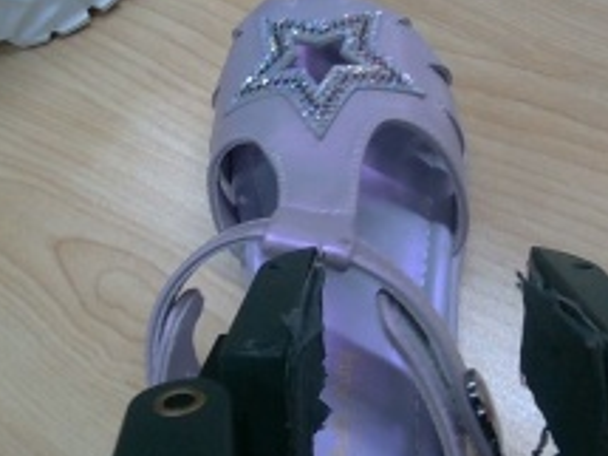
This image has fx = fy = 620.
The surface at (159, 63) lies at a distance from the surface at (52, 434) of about 13 cm.
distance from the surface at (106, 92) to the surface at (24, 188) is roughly 4 cm
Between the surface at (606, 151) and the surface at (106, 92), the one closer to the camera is the surface at (606, 151).
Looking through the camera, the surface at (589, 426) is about 7 cm away.
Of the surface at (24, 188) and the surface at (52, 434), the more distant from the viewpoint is the surface at (24, 188).
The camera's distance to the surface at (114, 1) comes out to 25 cm.
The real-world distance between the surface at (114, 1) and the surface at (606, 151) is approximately 19 cm.
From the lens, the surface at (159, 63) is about 23 cm away.
